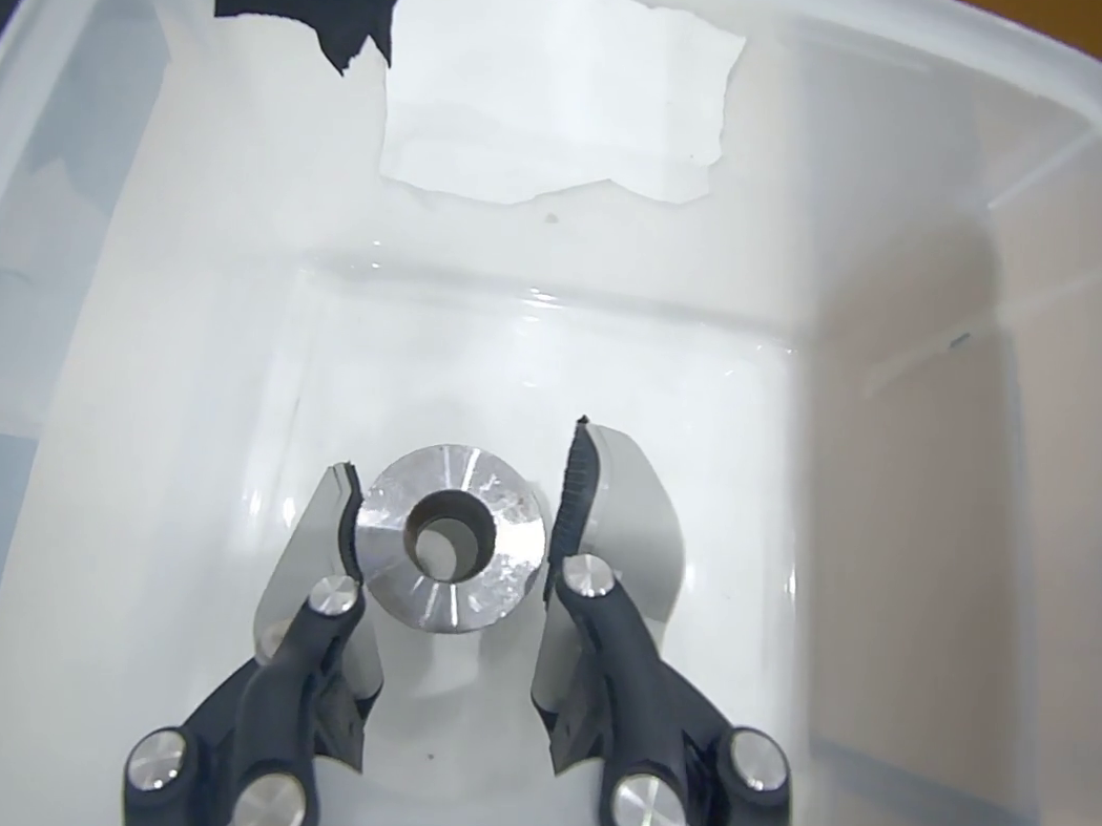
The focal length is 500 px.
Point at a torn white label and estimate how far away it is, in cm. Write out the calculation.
Pixel: (554, 91)
Endpoints: (391, 67), (723, 111)
Size in pixels = sqrt((723 - 391)^2 + (111 - 67)^2) = 335 px
Actual size: about 6.9 cm
Distance from the camera = focal length * actual size / size in pixels = 500 * 6.9 / 335 = 10.3 cm
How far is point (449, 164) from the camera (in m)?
0.12
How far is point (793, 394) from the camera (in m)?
0.17
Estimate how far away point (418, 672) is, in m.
0.14
